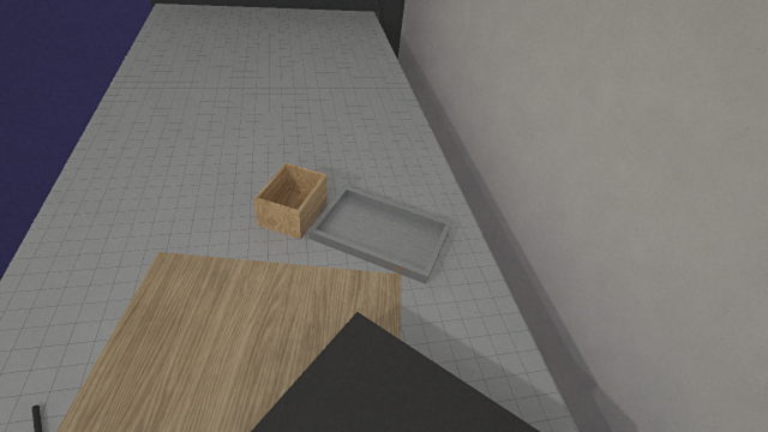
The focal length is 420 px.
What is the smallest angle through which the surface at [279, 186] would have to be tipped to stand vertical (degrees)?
1
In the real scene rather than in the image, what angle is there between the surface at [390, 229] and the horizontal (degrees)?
0
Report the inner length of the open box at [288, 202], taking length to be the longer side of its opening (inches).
3.2
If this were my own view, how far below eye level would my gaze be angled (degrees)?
43
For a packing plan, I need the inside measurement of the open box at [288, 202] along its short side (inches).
2.3
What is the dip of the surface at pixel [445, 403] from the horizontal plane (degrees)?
0
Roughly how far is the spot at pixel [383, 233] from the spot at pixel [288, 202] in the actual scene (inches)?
6.0
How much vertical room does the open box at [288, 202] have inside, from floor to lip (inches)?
1.9
